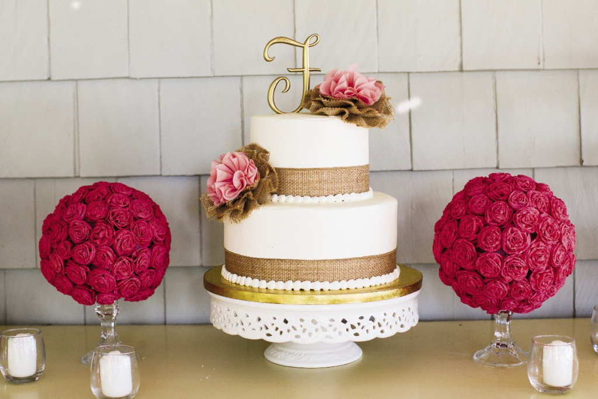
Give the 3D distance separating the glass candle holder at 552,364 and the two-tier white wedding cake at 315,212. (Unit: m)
Just about 0.3 m.
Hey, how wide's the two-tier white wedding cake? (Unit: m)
About 0.2 m.
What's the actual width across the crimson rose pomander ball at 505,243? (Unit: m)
Looks like 0.2 m.
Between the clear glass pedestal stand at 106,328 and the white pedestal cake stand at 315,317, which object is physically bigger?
The white pedestal cake stand comes out bigger.
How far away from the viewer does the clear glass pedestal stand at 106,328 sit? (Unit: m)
1.3 m or so.
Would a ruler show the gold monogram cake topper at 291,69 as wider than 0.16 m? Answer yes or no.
No
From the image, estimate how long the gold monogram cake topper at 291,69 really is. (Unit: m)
About 0.1 m.
